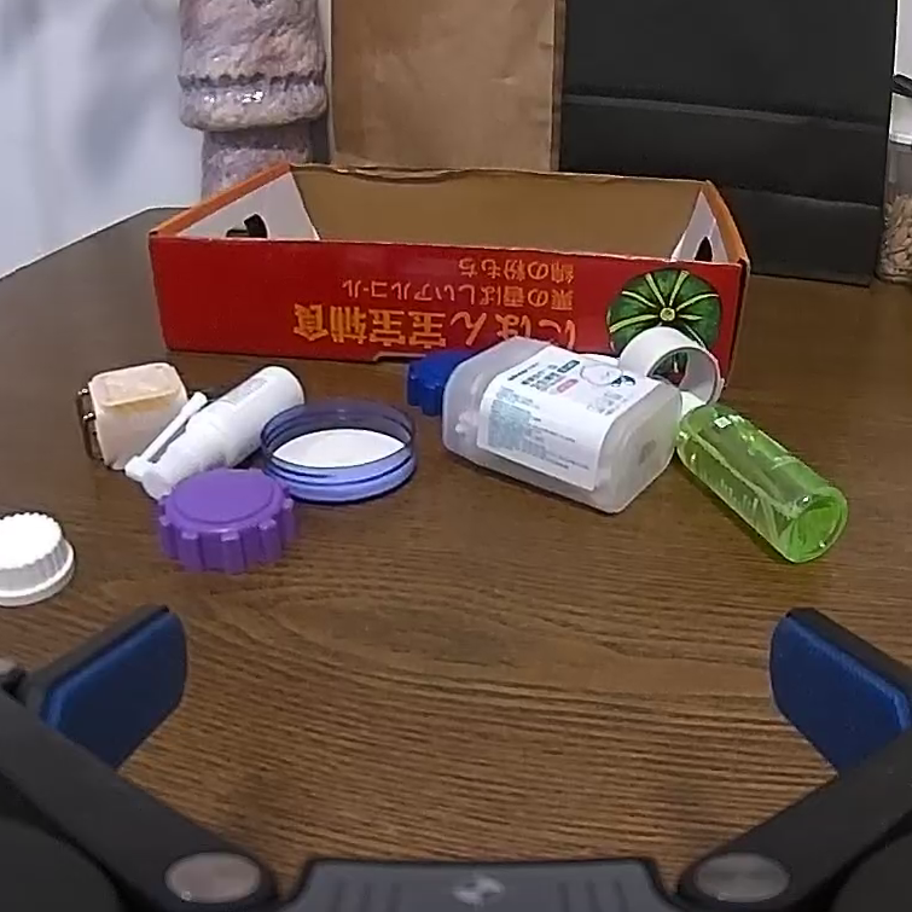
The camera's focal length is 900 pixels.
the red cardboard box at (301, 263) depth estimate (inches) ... 18.9
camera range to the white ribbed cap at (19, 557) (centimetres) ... 29.7
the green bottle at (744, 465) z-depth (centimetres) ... 34.9
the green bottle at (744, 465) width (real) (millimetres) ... 32
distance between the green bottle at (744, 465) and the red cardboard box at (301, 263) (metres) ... 0.262
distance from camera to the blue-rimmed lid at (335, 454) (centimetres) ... 39.9
